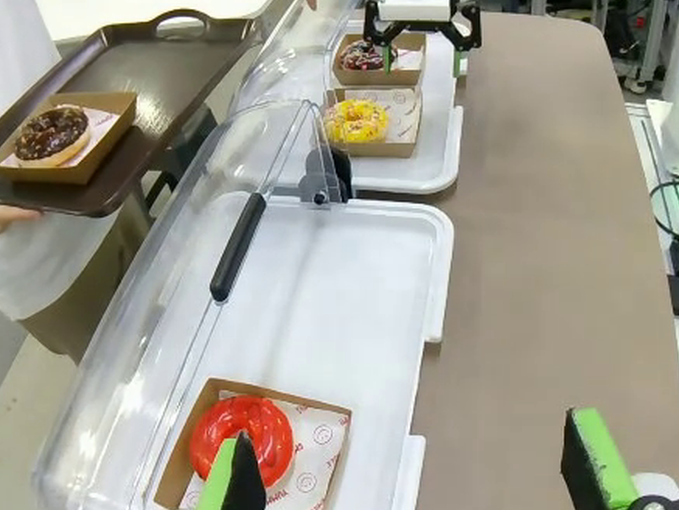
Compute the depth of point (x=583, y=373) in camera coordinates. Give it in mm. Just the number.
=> 502
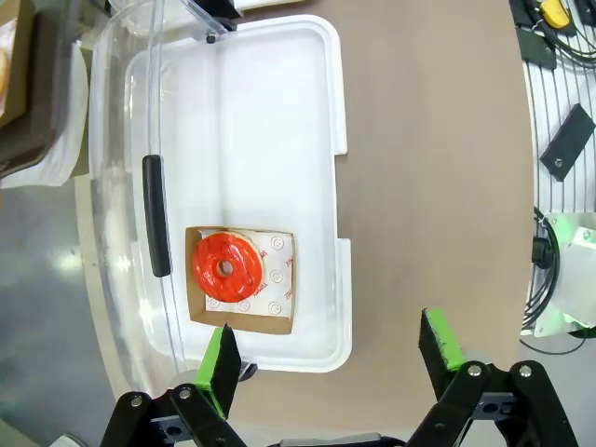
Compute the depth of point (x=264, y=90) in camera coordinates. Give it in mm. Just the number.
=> 397
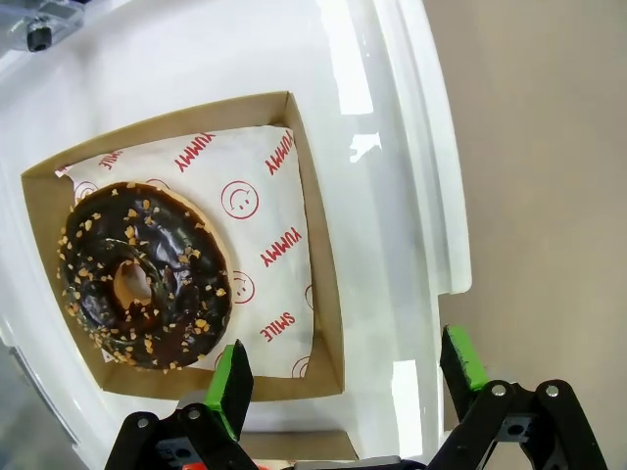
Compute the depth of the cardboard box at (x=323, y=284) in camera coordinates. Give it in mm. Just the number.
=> 163
